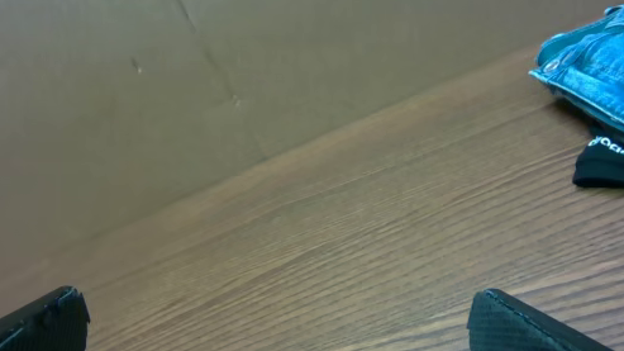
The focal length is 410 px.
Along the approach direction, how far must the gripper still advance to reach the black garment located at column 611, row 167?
0.199 m
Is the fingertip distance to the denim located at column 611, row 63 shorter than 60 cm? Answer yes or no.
Yes
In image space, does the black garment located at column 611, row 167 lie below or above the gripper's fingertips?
Above
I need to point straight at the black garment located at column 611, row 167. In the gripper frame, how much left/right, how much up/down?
Right by 0.244 m, down by 0.058 m
